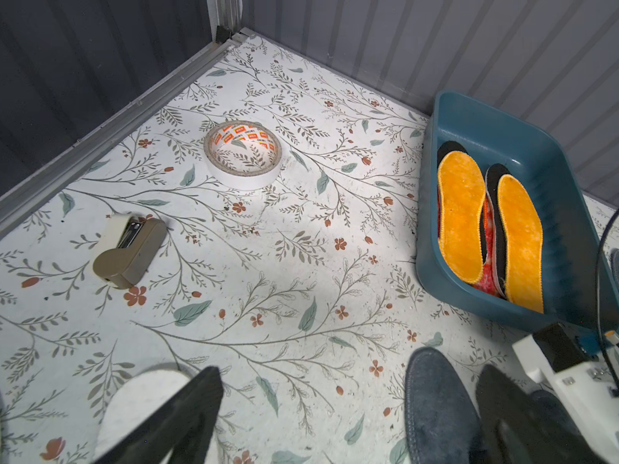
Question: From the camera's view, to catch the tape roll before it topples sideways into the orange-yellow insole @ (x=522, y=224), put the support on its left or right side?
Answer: Right.

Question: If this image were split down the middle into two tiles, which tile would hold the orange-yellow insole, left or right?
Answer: Right.

